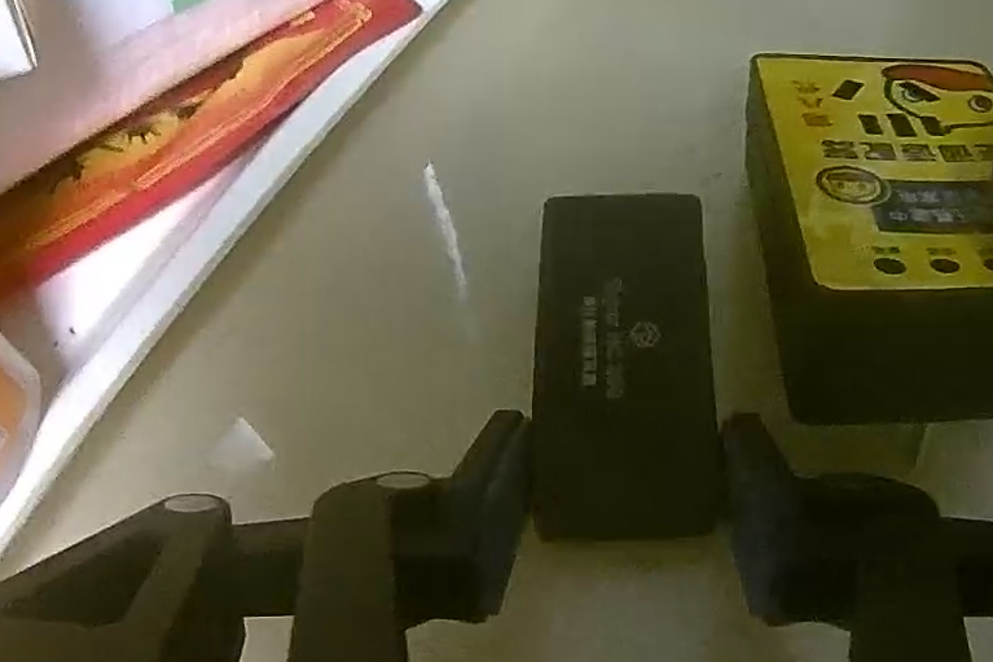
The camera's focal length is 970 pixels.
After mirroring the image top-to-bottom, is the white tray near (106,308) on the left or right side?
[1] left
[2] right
1
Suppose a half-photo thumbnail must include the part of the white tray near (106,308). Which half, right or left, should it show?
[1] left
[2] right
1
